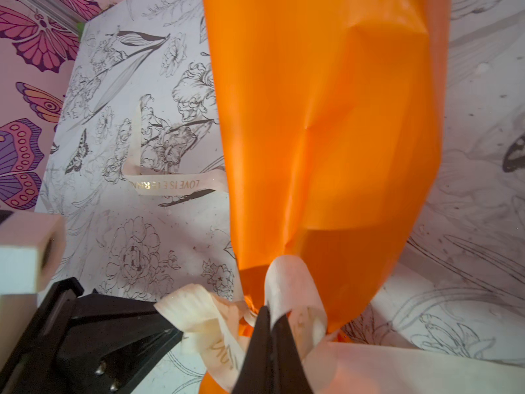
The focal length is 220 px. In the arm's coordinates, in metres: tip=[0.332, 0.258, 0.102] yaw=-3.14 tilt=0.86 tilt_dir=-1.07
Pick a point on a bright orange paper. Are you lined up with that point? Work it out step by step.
Bright orange paper: at (329, 71)
Where the gripper would land, going straight down: (324, 290)
Offset right in the picture ≈ 0.035 m
Offset up in the picture ≈ 0.098 m
Picture right, in the arm's axes = (cos(yaw), sin(yaw)) = (cos(-3.14), sin(-3.14)) = (-1.000, -0.002)
Picture up, in the arm's axes = (-sin(yaw), cos(yaw)) = (0.002, -1.000)
Move = offset right × picture right + offset up × picture up = 0.035 × (-1.000, -0.002) + 0.098 × (0.002, -1.000) = (-0.035, -0.098) m
Target = tip + move = (0.332, 0.258) + (-0.035, -0.098) = (0.297, 0.160) m
Length of the move = √((-0.035)² + (-0.098)²) = 0.104 m
Lined up (within 0.02 m)? 0.104 ≥ 0.02, so no
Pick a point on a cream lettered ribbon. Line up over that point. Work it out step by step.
Cream lettered ribbon: at (154, 184)
Where the gripper would land, going straight down: (324, 290)
Offset right in the picture ≈ -0.213 m
Offset up in the picture ≈ 0.108 m
Picture right, in the arm's axes = (cos(yaw), sin(yaw)) = (cos(-3.14), sin(-3.14)) = (-1.000, -0.002)
Picture up, in the arm's axes = (-sin(yaw), cos(yaw)) = (0.002, -1.000)
Move = offset right × picture right + offset up × picture up = -0.213 × (-1.000, -0.002) + 0.108 × (0.002, -1.000) = (0.213, -0.108) m
Target = tip + move = (0.332, 0.258) + (0.213, -0.108) = (0.545, 0.150) m
Length of the move = √(0.213² + (-0.108)²) = 0.239 m
Lined up before the move (within 0.02 m)? 0.239 ≥ 0.02, so no
